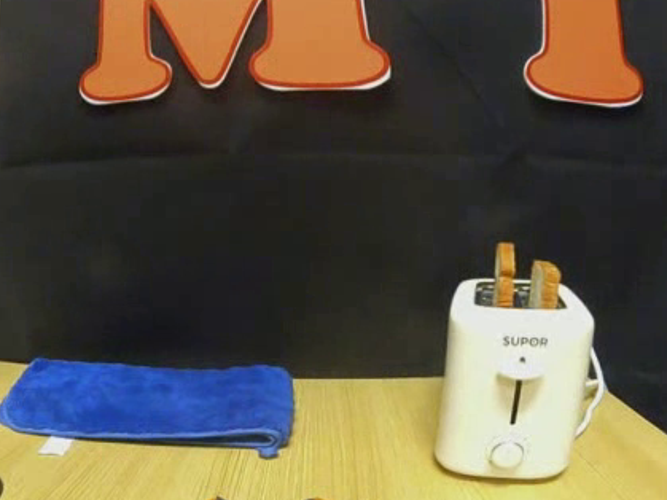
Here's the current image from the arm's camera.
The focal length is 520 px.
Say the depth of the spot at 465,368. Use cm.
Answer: roughly 39.9 centimetres
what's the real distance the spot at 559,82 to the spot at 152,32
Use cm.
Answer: roughly 46.9 centimetres
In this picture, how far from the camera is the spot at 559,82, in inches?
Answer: roughly 19.8 inches
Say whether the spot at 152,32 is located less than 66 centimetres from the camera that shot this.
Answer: yes
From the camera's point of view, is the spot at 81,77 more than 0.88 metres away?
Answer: no
